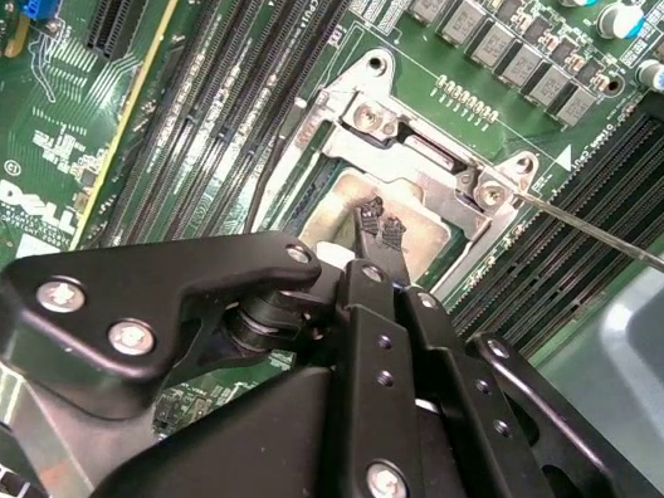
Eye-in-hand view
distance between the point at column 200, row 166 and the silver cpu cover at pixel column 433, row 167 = 7.2 centimetres
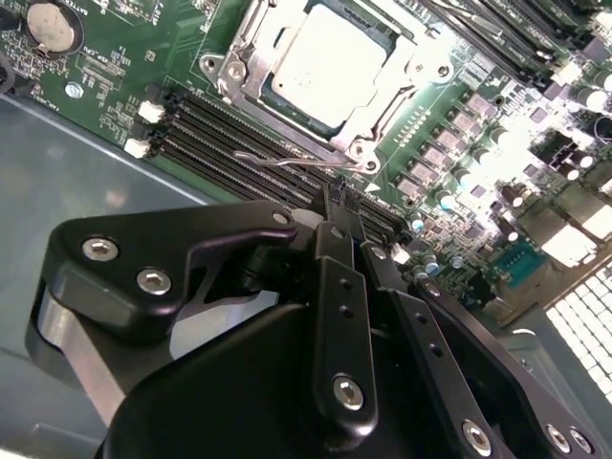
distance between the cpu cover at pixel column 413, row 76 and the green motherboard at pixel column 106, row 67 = 14.5 centimetres
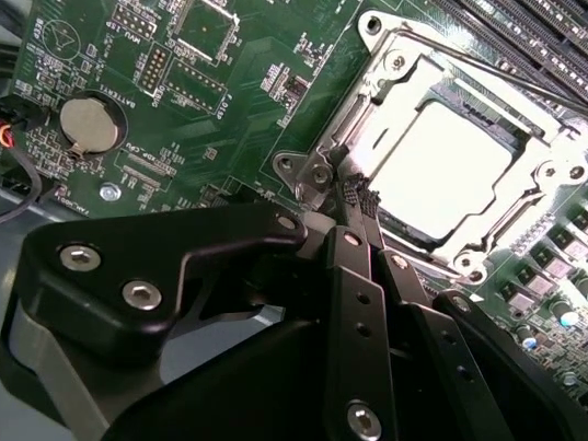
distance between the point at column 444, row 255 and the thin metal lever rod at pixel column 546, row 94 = 6.8 centimetres
